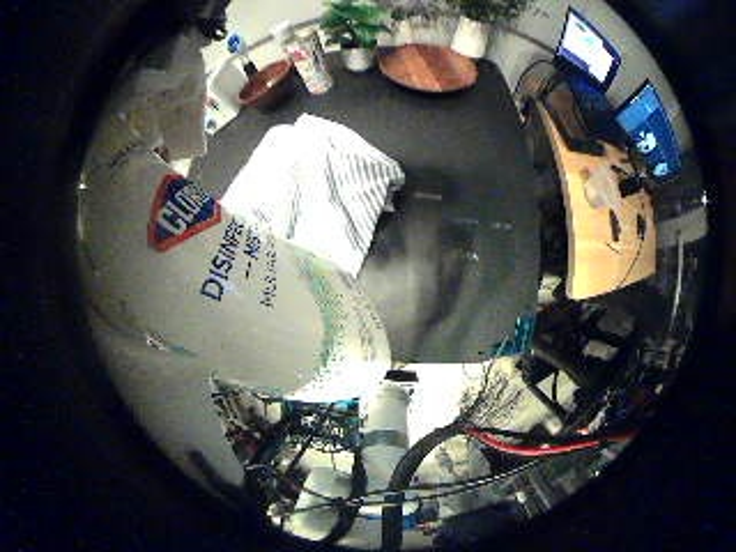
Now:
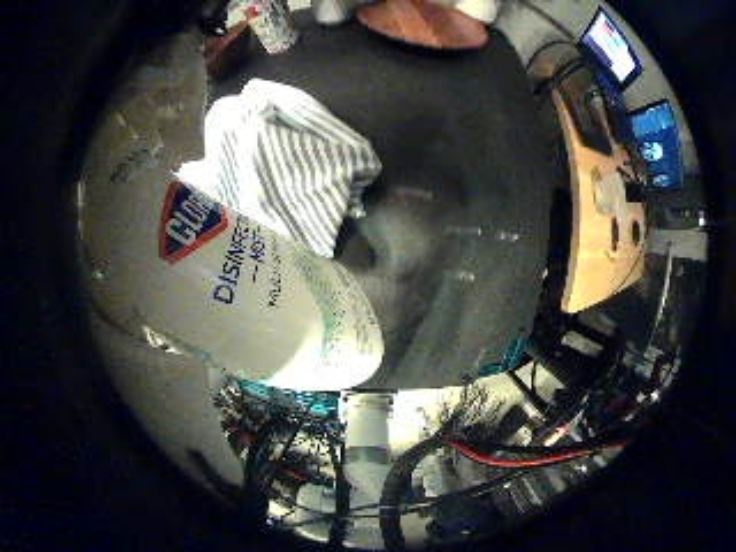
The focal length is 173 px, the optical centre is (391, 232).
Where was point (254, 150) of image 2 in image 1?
[320, 163]
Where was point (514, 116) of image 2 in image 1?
[501, 133]
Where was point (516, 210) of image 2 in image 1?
[507, 205]
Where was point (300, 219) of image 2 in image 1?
[348, 216]
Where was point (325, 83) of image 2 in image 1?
[358, 120]
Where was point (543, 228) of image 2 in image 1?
[535, 218]
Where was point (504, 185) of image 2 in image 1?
[496, 186]
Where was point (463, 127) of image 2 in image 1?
[460, 147]
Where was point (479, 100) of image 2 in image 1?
[472, 125]
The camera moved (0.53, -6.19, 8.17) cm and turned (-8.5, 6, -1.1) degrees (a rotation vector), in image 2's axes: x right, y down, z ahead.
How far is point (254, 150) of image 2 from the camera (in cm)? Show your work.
Same point in image 1: (320, 163)
Lens distortion: too large to triangulate
Depth by eye ~ 13.3 cm
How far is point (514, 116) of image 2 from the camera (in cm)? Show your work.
Same point in image 1: (501, 133)
Lens distortion: too large to triangulate
Depth by eye ~ 23.3 cm
